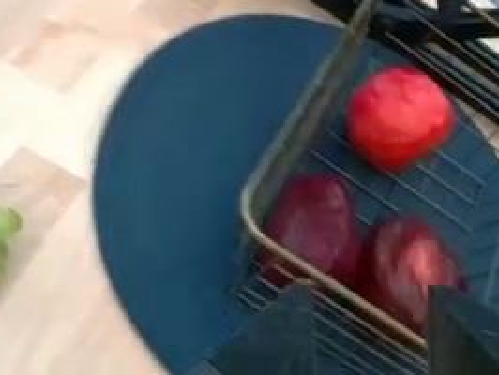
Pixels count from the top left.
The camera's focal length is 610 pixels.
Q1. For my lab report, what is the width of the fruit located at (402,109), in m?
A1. The fruit located at (402,109): about 0.080 metres.

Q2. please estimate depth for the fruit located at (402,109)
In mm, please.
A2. The fruit located at (402,109) sits about 458 millimetres away.

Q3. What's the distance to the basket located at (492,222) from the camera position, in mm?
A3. 543 millimetres.

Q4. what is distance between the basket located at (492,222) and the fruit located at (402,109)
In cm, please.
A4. About 15.3 centimetres.

